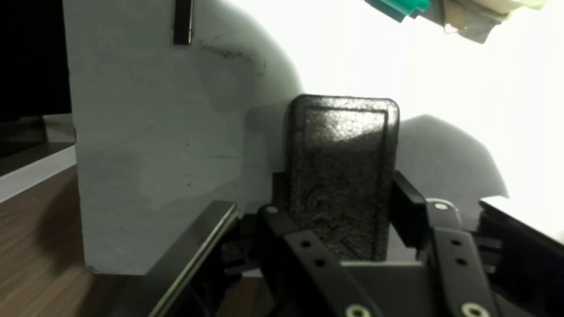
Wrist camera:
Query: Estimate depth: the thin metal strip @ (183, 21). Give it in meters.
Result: 0.176
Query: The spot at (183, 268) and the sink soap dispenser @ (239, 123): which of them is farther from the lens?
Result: Not visible
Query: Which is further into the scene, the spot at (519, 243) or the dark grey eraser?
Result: dark grey eraser
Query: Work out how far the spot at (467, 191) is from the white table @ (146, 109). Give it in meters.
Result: 0.185
